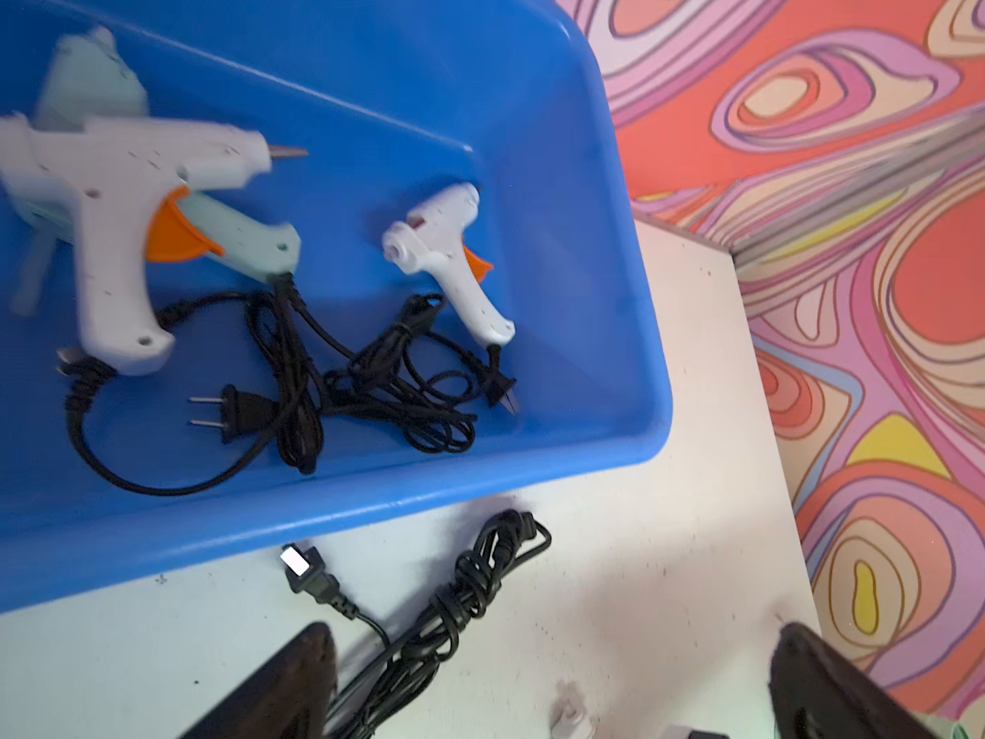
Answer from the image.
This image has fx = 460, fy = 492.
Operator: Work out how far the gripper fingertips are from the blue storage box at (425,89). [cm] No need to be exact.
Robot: 38 centimetres
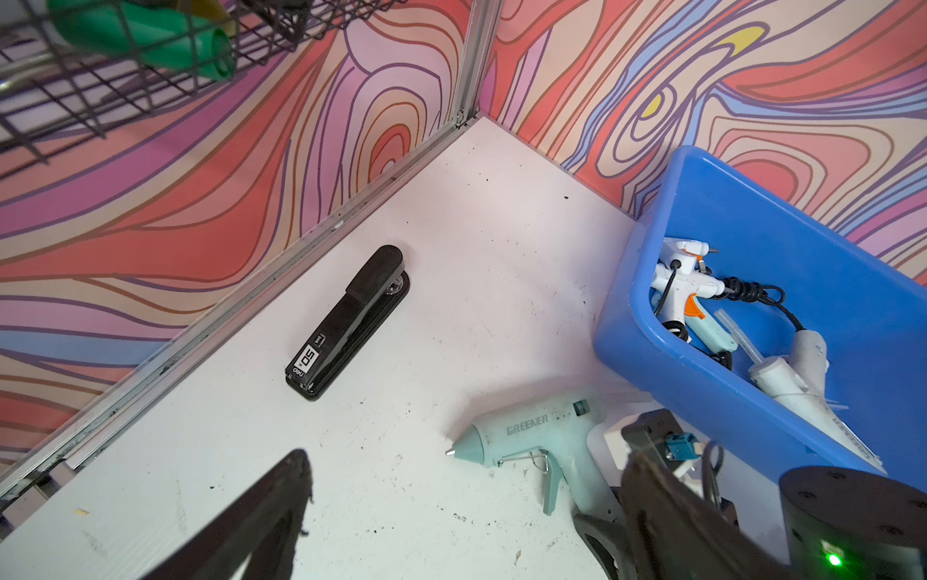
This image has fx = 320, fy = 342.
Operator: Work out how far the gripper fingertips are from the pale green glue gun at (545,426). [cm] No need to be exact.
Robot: 23 centimetres
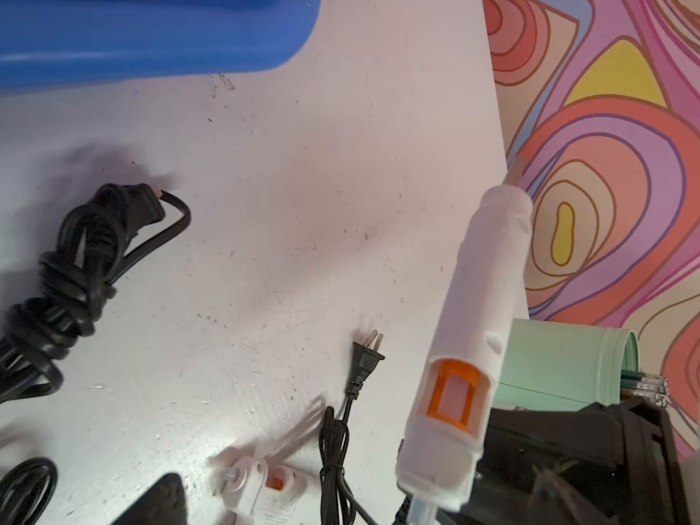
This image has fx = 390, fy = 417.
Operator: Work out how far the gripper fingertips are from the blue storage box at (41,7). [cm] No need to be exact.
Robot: 13 centimetres
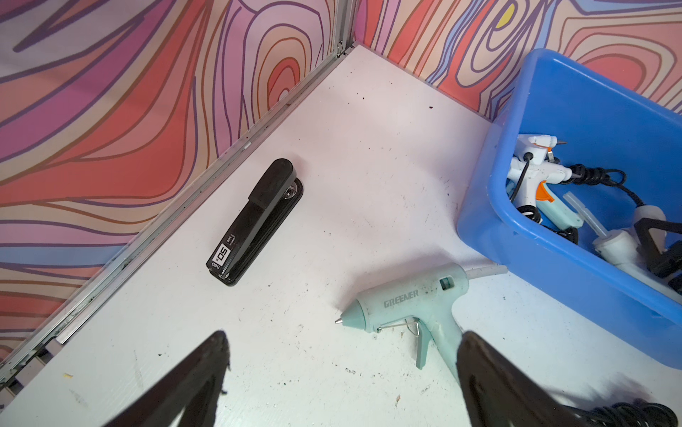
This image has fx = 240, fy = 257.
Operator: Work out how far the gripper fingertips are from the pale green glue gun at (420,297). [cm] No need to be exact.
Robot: 21 centimetres
